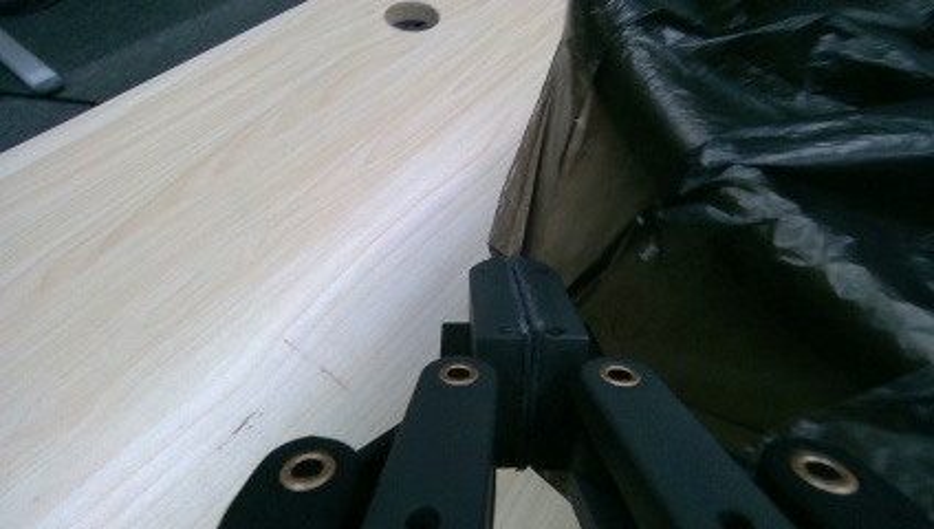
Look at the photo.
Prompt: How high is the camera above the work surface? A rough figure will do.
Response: It's 24 cm up.

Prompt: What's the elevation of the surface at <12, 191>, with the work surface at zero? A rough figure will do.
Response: It's 0 cm up.

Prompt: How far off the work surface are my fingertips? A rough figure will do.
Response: The tips are 15 cm up.

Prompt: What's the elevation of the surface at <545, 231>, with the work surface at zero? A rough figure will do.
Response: Its height is 12 cm.

